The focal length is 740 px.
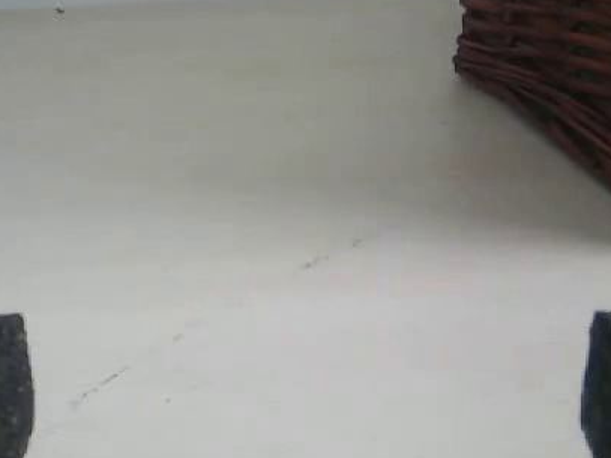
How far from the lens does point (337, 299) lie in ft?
1.191

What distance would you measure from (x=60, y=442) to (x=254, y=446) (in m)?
0.081

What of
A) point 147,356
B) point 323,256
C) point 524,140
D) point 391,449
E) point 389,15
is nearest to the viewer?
point 391,449

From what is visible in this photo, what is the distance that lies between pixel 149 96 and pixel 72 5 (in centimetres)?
19.8

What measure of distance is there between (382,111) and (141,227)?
0.179 meters

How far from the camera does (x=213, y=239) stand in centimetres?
40.3

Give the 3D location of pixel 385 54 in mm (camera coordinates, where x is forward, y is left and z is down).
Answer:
(551, -60, -132)

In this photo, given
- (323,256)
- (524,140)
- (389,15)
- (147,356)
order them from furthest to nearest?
(389,15)
(524,140)
(323,256)
(147,356)

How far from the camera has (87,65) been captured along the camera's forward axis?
0.572 m

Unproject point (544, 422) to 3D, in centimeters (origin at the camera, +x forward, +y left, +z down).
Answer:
(30.4, -9.5, 7.6)

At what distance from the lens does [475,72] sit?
49.7 cm

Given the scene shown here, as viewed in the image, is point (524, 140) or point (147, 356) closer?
point (147, 356)

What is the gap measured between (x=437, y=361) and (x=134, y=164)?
0.235 m

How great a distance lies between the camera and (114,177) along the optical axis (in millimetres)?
454

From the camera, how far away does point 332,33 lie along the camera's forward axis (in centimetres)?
58.4

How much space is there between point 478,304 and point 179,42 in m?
0.353

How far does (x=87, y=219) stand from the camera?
0.424m

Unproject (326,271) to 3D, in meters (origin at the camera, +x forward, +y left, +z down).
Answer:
(0.379, -0.011, 0.021)

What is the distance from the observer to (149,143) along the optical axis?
0.481 m

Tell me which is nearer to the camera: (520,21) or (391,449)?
(391,449)

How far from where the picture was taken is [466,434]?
0.303 metres

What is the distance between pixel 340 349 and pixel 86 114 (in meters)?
0.278

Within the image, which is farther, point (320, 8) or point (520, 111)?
point (320, 8)
